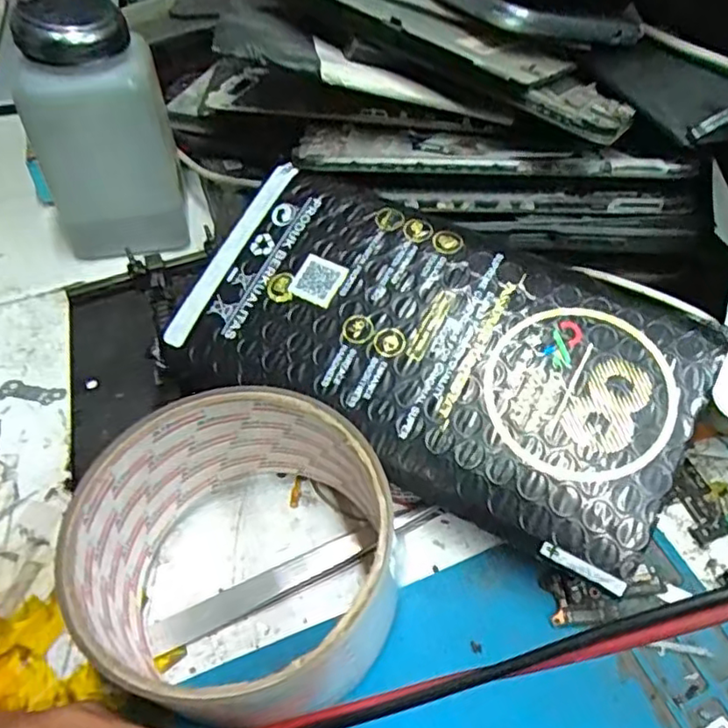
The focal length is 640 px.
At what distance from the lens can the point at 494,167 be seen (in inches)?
9.13

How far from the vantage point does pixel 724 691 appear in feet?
0.576

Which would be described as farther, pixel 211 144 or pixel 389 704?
pixel 211 144

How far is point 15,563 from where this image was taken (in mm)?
211

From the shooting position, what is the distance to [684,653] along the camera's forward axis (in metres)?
0.182

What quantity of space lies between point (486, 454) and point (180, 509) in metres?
0.102

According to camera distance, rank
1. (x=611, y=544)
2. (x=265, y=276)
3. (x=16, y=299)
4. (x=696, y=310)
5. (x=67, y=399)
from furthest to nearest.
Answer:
(x=16, y=299) → (x=67, y=399) → (x=265, y=276) → (x=696, y=310) → (x=611, y=544)

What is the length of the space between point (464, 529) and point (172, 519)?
0.097 m

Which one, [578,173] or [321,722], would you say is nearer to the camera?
[321,722]

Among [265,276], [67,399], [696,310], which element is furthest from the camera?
[67,399]

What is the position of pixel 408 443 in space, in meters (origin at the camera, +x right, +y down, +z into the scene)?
(0.014, 0.025, 0.194)

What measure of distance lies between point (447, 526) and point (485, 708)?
5.8cm

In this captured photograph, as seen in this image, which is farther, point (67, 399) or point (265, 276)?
point (67, 399)

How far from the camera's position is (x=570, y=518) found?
178 mm

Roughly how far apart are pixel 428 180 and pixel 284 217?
56 mm

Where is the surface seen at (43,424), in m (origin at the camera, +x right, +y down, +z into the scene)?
(-0.121, 0.023, 0.249)

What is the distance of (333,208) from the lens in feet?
0.756

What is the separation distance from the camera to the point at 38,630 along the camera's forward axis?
197 mm

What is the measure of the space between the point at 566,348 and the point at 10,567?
7.53 inches

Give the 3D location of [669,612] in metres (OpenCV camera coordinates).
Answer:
(0.067, 0.054, 0.134)

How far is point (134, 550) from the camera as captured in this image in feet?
0.639

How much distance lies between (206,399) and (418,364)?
0.065 m

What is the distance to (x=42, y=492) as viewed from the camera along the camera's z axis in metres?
0.228
